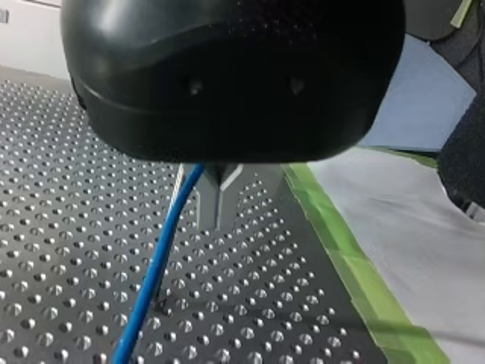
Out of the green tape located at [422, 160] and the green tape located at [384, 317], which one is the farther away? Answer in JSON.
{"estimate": "green tape located at [422, 160]"}
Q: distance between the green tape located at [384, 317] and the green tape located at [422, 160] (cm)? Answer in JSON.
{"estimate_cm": 53}
